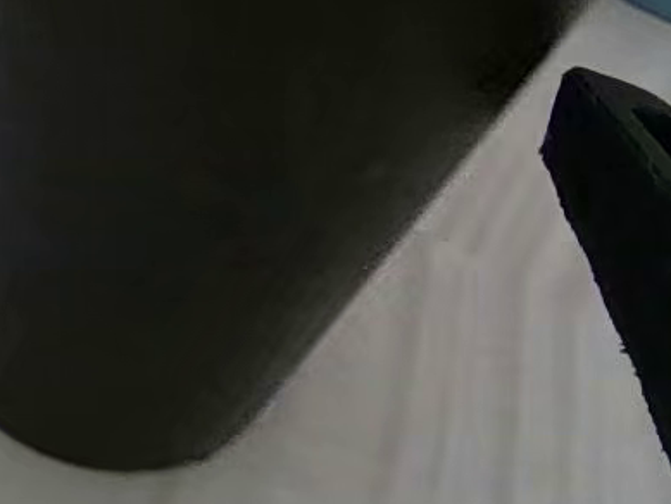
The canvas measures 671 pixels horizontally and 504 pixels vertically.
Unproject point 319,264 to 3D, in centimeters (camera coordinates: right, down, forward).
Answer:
(-0.2, 0.1, 14.5)

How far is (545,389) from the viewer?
223mm

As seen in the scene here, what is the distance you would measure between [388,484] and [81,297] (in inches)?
2.89

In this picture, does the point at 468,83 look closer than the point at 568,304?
Yes

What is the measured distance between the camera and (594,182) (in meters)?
0.129

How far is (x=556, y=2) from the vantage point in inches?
4.61

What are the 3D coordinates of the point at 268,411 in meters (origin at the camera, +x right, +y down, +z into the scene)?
(-0.012, 0.027, 0.197)

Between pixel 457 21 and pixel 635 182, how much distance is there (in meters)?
0.024

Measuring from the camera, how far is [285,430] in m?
0.197

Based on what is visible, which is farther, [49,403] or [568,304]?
[568,304]

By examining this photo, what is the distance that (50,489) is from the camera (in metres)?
0.173

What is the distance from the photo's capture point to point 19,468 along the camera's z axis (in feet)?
0.568

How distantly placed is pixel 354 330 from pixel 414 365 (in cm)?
1.2

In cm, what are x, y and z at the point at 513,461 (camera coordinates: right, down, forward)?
(2.8, 3.5, 21.0)

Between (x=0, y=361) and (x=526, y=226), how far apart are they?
0.124 m

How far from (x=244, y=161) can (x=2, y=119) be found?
0.030m

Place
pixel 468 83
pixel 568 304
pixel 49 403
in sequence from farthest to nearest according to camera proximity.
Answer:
1. pixel 568 304
2. pixel 49 403
3. pixel 468 83

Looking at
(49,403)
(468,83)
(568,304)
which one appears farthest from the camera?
(568,304)

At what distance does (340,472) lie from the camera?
0.641ft

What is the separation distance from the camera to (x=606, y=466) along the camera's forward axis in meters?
0.217

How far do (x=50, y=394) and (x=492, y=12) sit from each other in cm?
8.7

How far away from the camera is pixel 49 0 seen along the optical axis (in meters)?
0.112
